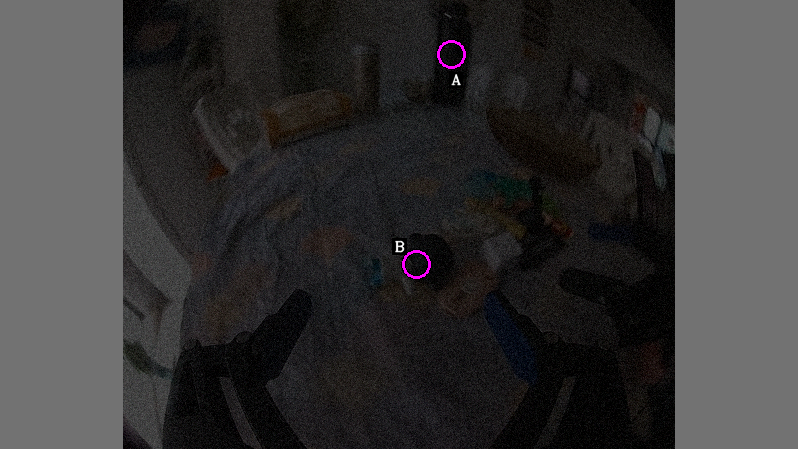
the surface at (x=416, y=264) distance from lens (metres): 0.160
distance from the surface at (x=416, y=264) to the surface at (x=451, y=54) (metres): 0.668
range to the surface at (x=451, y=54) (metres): 0.503
